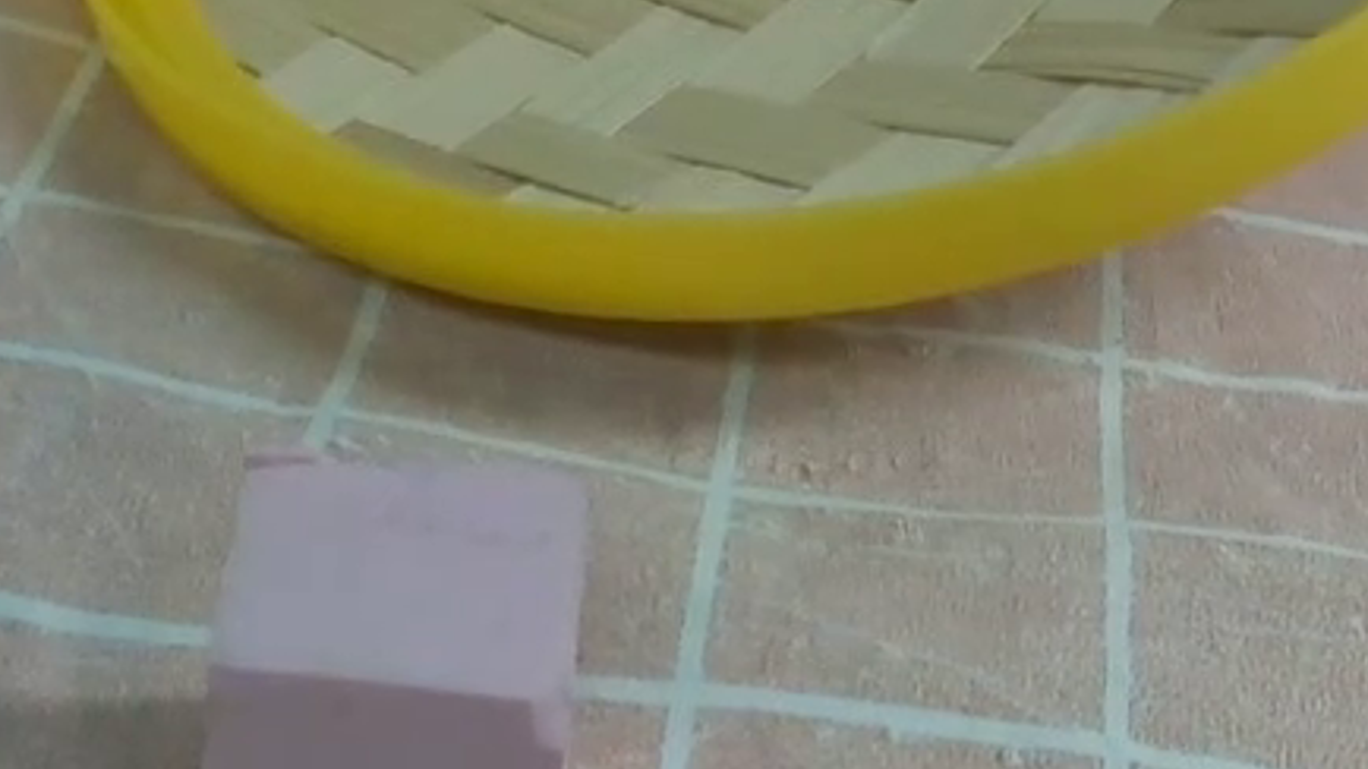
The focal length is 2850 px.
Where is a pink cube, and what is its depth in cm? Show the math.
Position in the image: (398, 631)
Edge pixels: (212, 680), (570, 716)
Span in pixels = sqrt((570 - 212)**2 + (716 - 680)**2) = 360 px
True span ~ 3.3 cm
Depth = focal length * true span / span in pixels = 2850 * 3.3 / 360 = 26.1 cm
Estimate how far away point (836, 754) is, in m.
0.315
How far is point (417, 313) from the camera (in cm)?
36.8
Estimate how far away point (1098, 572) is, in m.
0.343
